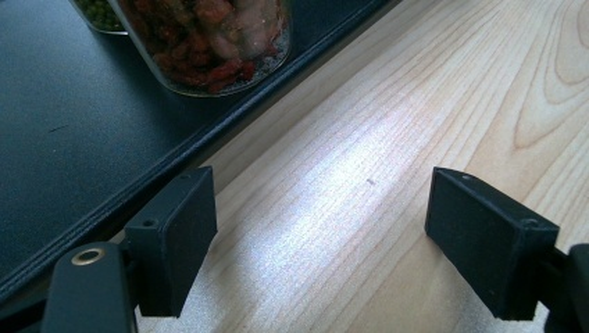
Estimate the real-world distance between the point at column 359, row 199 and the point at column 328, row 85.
That's roughly 5.9 cm.
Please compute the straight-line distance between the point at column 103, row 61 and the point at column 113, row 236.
roughly 9.2 cm
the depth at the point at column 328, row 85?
Roughly 14.1 cm from the viewpoint.
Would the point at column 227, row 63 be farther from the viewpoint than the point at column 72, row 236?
Yes.
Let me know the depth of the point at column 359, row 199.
Roughly 11.1 cm.
